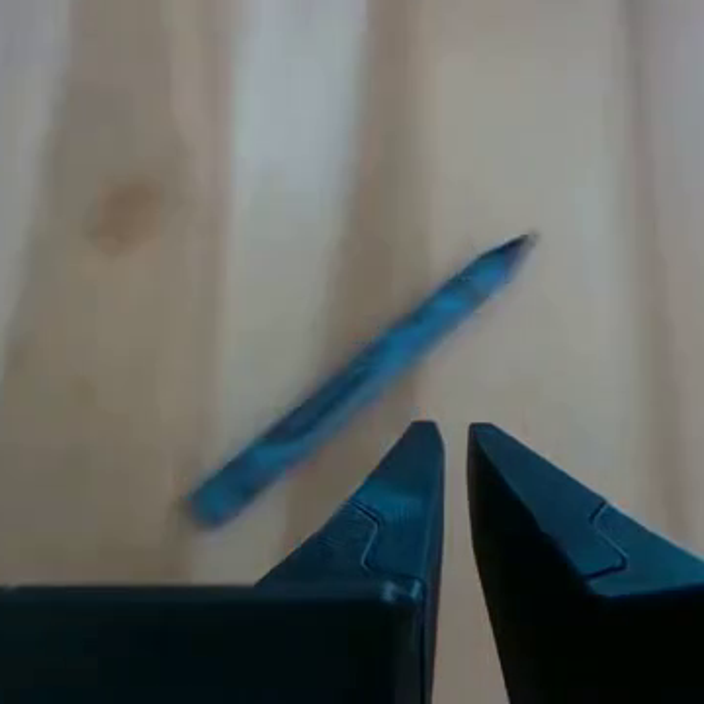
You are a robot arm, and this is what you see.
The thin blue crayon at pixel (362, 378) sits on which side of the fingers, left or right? left
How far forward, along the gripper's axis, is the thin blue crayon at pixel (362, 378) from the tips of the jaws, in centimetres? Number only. 0.6
